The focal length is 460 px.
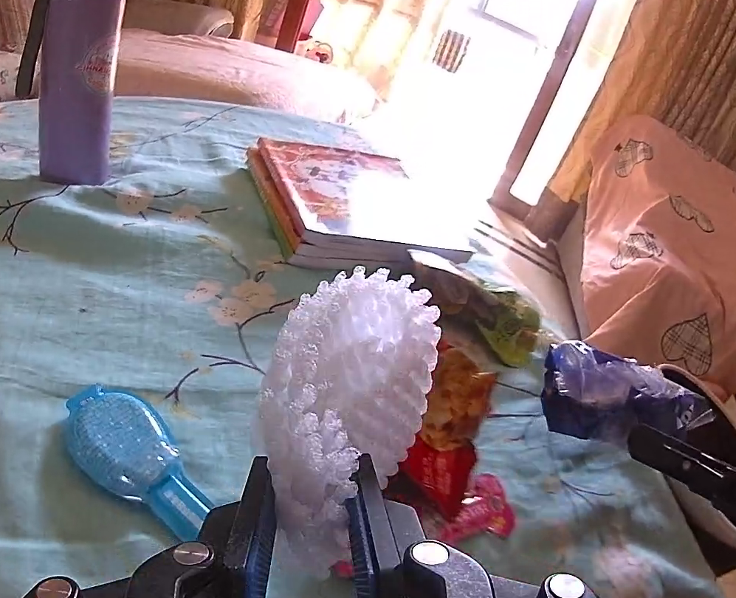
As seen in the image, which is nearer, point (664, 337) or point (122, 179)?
point (122, 179)

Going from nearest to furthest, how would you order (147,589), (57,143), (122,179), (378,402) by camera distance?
1. (147,589)
2. (378,402)
3. (57,143)
4. (122,179)

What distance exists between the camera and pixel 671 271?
42.96 inches

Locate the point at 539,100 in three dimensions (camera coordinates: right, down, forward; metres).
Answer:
(0.868, -0.992, 2.006)

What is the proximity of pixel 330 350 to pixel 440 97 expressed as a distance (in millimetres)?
3585

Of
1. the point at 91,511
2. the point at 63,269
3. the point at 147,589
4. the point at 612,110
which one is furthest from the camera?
the point at 612,110

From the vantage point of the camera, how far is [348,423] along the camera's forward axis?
0.351 ft

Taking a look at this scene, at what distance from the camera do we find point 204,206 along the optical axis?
345 mm

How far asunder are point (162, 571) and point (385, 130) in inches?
115.63

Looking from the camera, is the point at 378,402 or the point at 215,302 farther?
the point at 215,302

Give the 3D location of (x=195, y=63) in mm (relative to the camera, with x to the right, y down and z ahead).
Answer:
(-532, -794, 1280)

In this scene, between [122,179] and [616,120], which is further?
[616,120]

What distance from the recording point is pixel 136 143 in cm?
41.1

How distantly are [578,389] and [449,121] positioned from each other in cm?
336.8

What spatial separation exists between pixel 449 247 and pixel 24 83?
35.8 centimetres

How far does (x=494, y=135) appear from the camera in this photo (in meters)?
3.04

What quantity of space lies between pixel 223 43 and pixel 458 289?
6.190 feet

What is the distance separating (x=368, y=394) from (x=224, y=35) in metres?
2.39

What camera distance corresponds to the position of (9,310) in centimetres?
20.1

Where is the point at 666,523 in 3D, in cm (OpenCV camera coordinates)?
(22.1, 14.8, 24.5)

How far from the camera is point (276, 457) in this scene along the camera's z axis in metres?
0.10

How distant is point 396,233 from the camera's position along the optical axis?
358 mm

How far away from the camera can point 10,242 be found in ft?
0.79
